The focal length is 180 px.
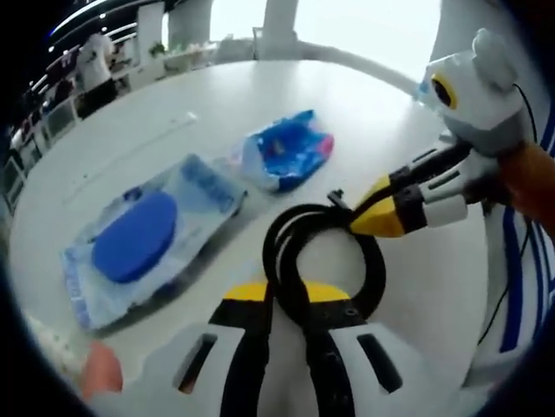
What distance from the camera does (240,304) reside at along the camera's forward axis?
7.9cm

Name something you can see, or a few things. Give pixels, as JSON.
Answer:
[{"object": "coiled black cable", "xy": [323, 261]}]

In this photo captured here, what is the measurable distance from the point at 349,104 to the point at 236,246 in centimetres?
46.2

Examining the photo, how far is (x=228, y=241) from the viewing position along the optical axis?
0.485 feet

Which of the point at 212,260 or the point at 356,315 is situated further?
the point at 212,260

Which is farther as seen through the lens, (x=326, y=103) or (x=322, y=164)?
(x=326, y=103)

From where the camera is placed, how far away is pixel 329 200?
174 mm

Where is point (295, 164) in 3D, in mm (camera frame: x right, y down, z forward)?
(12, -45, 207)

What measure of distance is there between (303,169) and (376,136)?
219 mm

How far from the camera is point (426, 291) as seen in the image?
13.0 cm

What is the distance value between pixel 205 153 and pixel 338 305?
22.3cm

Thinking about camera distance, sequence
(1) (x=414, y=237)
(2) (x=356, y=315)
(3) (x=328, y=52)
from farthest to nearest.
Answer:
(3) (x=328, y=52) → (1) (x=414, y=237) → (2) (x=356, y=315)

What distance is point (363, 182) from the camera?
8.56 inches

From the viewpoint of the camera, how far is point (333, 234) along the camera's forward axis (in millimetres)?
164

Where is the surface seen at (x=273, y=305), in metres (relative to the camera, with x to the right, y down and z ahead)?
(-0.008, 0.075, 0.123)

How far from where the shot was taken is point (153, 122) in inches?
10.65

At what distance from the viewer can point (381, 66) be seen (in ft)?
4.395

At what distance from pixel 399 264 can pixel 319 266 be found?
0.279 ft
